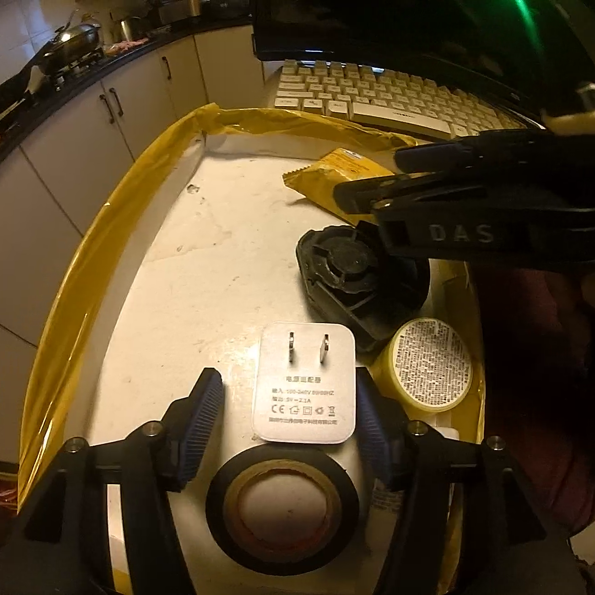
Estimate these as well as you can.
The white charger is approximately 3.9 cm in width.
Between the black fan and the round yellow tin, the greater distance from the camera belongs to the black fan.
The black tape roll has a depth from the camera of 10.0 cm.
